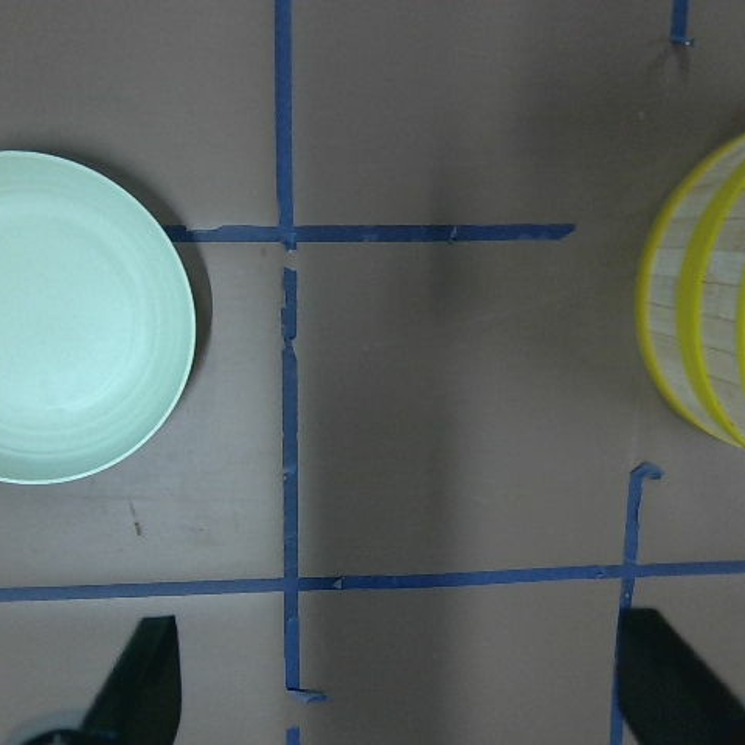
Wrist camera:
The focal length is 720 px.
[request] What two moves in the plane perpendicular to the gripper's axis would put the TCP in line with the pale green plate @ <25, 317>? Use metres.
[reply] 0.210 metres to the left, 0.060 metres up
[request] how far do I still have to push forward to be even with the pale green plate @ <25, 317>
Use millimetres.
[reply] Approx. 297 millimetres
